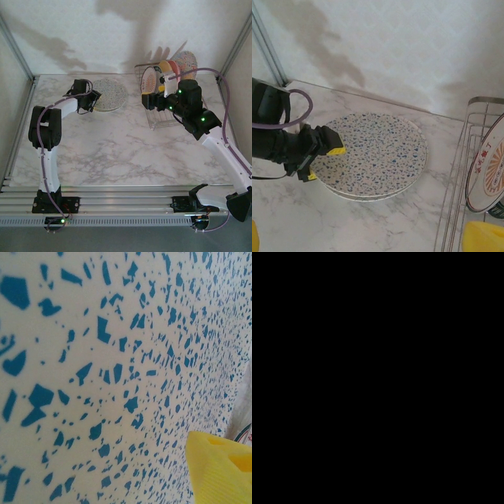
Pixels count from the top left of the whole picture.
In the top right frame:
shallower of point [478, 70] and the orange motif at [499, 157] - the orange motif at [499, 157]
shallower of point [400, 52] and point [478, 24] - point [478, 24]
shallower of point [340, 185] and point [428, 132] - point [340, 185]
depth of point [456, 162] - 53 cm
point [311, 0] camera range - 59 cm
line length point [400, 52] to the orange motif at [499, 157] - 30 cm
point [478, 70] → point [311, 0] length - 41 cm
